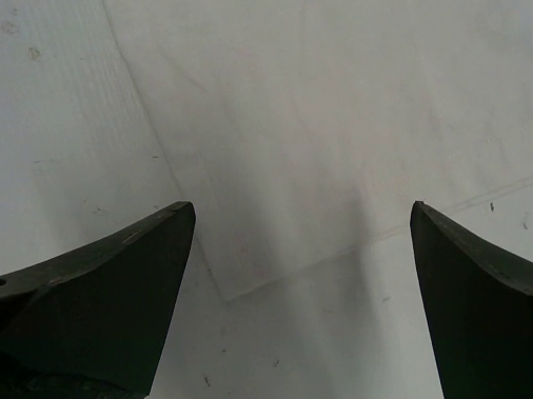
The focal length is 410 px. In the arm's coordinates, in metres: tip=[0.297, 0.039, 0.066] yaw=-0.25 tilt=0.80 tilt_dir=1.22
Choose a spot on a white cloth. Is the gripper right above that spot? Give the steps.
White cloth: pixel (340, 65)
Where the gripper would land: (293, 190)
Offset right in the picture ≈ 0.023 m
Offset up in the picture ≈ 0.061 m
Picture right, in the arm's axes = (cos(yaw), sin(yaw)) = (cos(-0.25), sin(-0.25)) = (0.969, -0.247)
Picture up, in the arm's axes = (-sin(yaw), cos(yaw)) = (0.247, 0.969)
Move = offset right × picture right + offset up × picture up = 0.023 × (0.969, -0.247) + 0.061 × (0.247, 0.969) = (0.037, 0.053) m
Goal = tip + move = (0.297, 0.039) + (0.037, 0.053) = (0.334, 0.092) m
Length of the move = √(0.037² + 0.053²) = 0.065 m
Lined up (within 0.02 m)? 0.065 ≥ 0.02, so no
